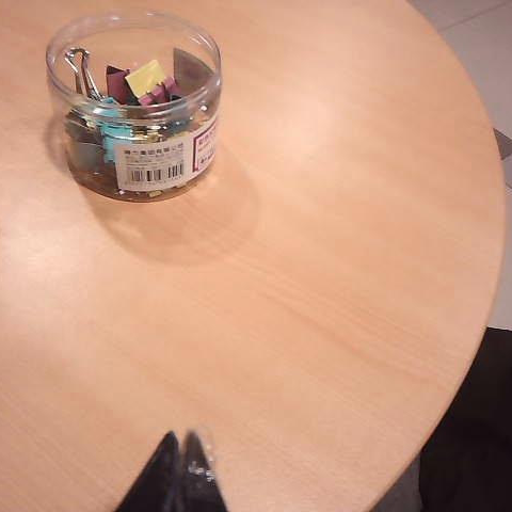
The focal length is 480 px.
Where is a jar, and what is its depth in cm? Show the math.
Position in the image: (128, 152)
Endpoints: (53, 105), (218, 105)
Apparent size = 218 - 53 = 165 px
Actual size ≈ 9.0 cm
Depth = focal length * actual size / apparent size = 480 * 9.0 / 165 = 26.2 cm
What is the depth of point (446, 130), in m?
0.355
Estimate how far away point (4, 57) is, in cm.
36.8
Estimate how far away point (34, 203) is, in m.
0.287
